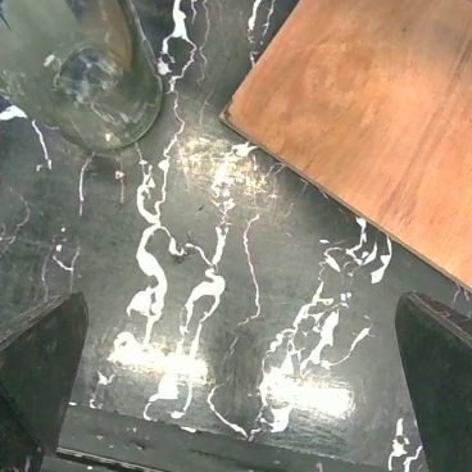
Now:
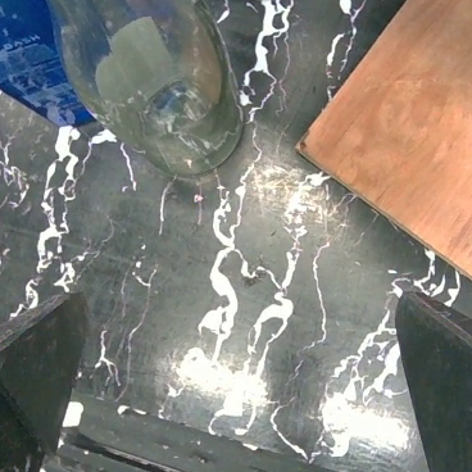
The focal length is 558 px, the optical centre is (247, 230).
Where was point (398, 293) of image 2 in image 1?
[332, 263]
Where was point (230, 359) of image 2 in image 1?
[162, 341]
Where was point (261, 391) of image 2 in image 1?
[196, 372]
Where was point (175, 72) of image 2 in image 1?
[82, 38]
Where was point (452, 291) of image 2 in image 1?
[384, 258]
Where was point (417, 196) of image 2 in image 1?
[346, 163]
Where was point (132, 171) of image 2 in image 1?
[46, 148]
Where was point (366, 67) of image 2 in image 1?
[288, 31]
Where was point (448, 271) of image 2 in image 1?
[379, 237]
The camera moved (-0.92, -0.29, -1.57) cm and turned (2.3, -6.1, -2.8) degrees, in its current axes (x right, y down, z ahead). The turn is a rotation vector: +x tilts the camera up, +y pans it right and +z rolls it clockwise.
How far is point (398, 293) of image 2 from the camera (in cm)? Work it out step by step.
Same point in image 1: (332, 263)
Lens distortion: small
With the camera's turn undone = (332, 263) rotated by (-2.3, 6.1, 2.8) degrees = (392, 292)
Shift in x = 392 - 398 = -6 px, too small to triangulate
Estimated depth ≈ 40.0 cm
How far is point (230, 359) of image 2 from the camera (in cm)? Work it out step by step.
Same point in image 1: (162, 341)
Lens distortion: small
With the camera's turn undone = (162, 341) rotated by (-2.3, 6.1, 2.8) degrees = (216, 360)
Shift in x = 216 - 230 = -14 px
Pixels from centre = 216 - 247 = -31 px
Depth = (focal length * move right - pixels from centre * move ahead) / shift = (558 * (-0.92) - (-31) * (-1.57)) / (-14) = (-513.36 - 48.67) / (-14) = -562.03 / (-14) = 40.1 cm
